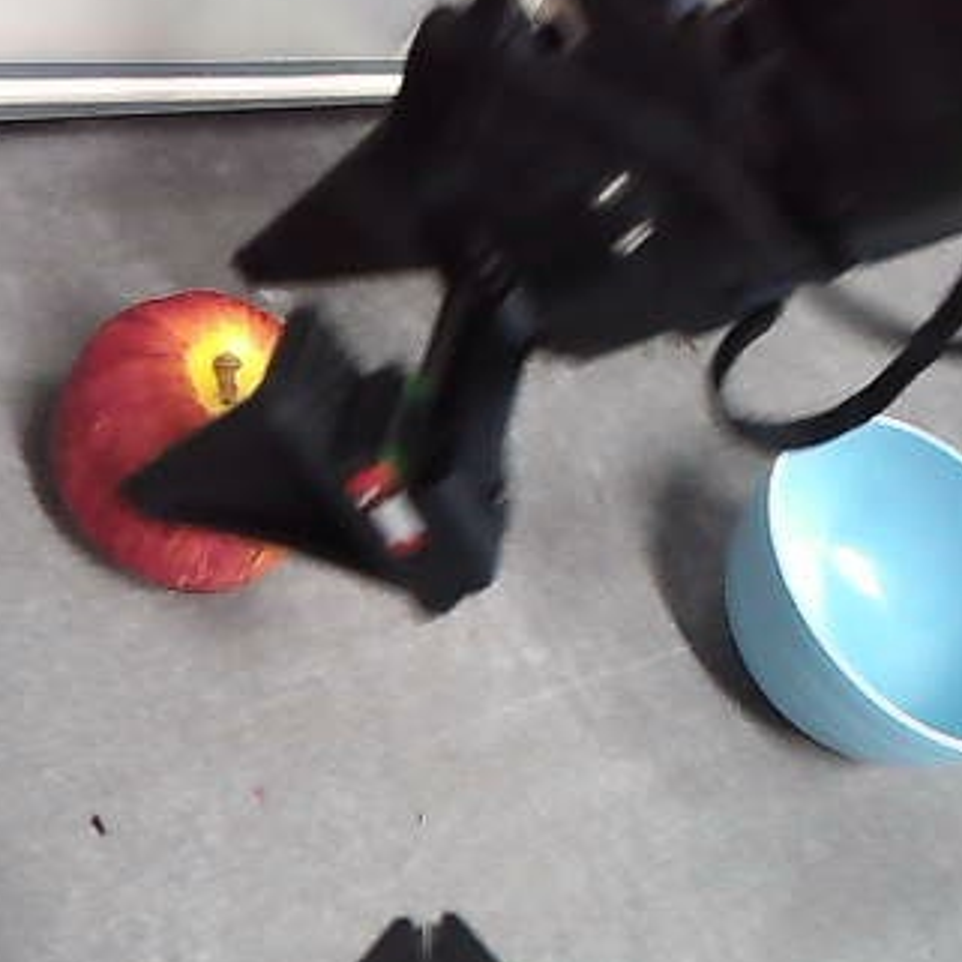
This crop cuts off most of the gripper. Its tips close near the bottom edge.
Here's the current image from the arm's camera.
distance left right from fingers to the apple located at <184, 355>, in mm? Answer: left: 63mm
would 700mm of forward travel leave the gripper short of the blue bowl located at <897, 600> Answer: no
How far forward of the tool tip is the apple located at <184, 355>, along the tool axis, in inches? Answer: 9in
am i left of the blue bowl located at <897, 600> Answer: yes
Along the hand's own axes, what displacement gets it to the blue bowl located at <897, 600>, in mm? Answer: right: 166mm, down: 91mm, forward: 355mm
